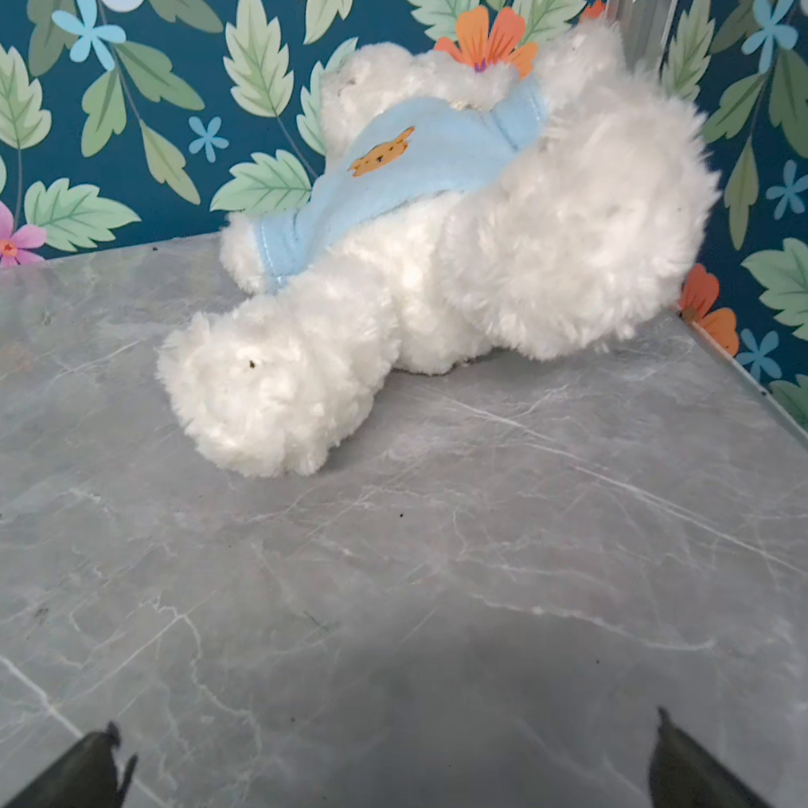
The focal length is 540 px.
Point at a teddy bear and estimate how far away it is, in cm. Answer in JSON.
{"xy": [505, 214], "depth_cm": 16.8}
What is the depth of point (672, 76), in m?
0.379
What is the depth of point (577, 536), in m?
0.220
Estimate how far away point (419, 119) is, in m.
0.275
